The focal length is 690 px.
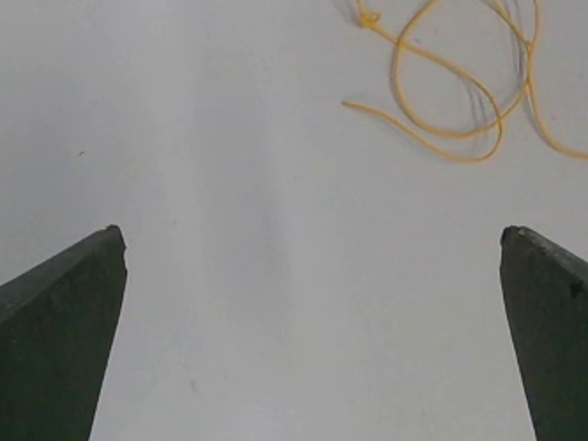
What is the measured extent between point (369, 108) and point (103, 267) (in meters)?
0.249

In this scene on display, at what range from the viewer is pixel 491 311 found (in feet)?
1.241

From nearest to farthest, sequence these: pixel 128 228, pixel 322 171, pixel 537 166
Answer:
1. pixel 128 228
2. pixel 322 171
3. pixel 537 166

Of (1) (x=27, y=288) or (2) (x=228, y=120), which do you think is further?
(2) (x=228, y=120)

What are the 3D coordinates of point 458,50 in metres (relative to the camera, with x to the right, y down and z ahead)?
(0.094, -0.097, 0.382)

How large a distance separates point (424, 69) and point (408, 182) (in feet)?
0.212

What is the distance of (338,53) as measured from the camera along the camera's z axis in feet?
1.205

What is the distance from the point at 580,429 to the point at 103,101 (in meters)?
0.286

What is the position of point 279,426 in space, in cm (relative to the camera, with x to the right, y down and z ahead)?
(-0.7, 10.1, 35.1)

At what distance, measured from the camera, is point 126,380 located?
336mm

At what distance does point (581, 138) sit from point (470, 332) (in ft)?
0.436

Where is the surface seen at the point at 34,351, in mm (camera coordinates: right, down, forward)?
(-38, 19, 105)

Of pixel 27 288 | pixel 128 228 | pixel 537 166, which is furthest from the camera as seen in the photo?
pixel 537 166

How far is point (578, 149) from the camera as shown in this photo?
1.297 ft

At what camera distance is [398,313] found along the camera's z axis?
1.203ft

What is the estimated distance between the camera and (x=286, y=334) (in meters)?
0.354

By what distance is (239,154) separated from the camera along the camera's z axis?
353 mm

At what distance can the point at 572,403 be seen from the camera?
4.28 inches

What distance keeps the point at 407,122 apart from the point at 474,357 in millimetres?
132

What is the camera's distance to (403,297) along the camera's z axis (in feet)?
1.207

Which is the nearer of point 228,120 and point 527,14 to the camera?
point 228,120

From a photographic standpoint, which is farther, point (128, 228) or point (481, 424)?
point (481, 424)

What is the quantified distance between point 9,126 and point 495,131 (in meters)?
0.256
